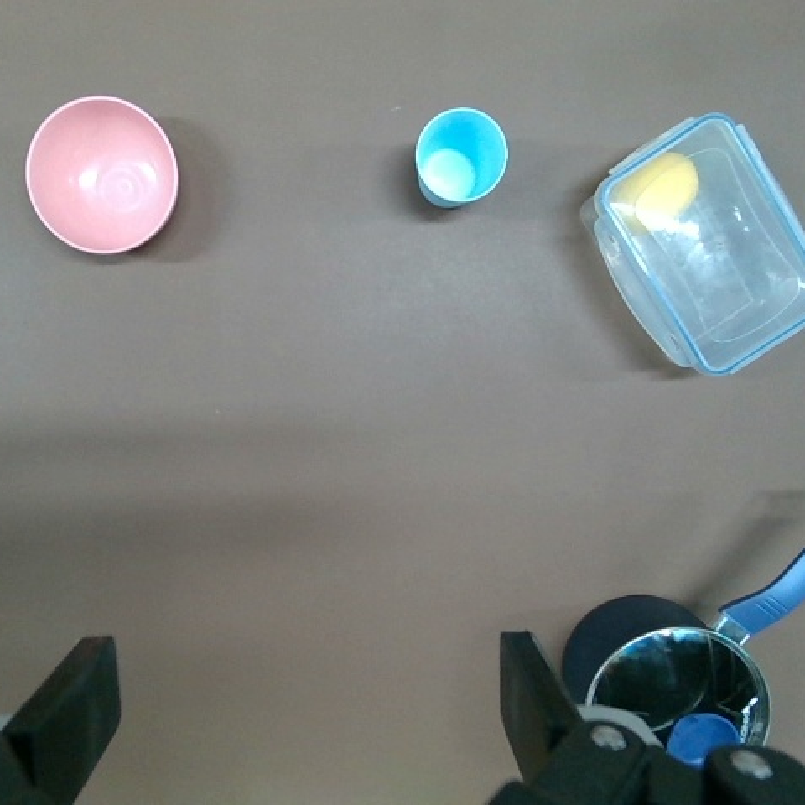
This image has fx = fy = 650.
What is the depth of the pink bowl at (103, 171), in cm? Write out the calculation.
Real span: about 13.6 cm
Edges: (49, 228), (155, 121)
Span in pixels = sqrt((155 - 49)^2 + (228 - 121)^2) = 151 px
Distance = focal length * real span / span in pixels = 650 * 13.6 / 151 = 58.5 cm
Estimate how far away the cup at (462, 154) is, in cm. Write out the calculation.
Real span: about 8.7 cm
Edges: (462, 108), (462, 205)
Span in pixels = 205 - 108 = 97 px
Distance = focal length * real span / span in pixels = 650 * 8.7 / 97 = 58.3 cm
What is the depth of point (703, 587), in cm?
65.6
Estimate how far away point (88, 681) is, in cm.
13.2
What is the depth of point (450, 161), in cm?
60.6
